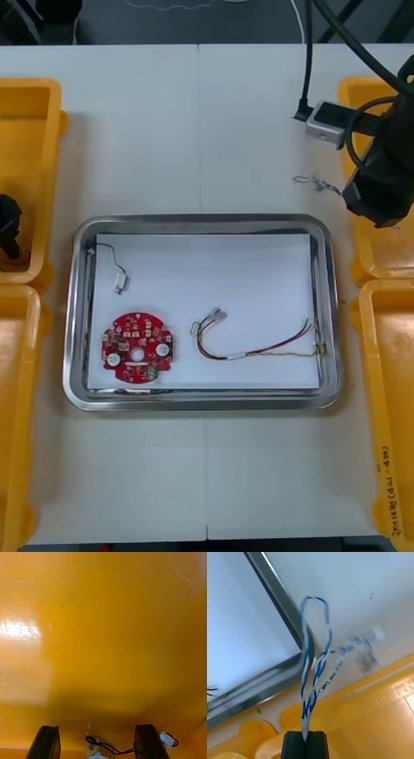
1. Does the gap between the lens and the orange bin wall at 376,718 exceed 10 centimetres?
yes
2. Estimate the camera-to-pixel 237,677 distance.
about 21.4 centimetres
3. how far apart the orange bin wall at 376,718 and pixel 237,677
about 17.4 centimetres
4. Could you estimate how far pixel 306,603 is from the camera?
about 18.7 centimetres
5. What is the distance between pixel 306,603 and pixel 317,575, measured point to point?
about 3.0 centimetres
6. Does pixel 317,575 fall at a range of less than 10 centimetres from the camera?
no
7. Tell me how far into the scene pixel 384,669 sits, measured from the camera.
about 19.5 centimetres
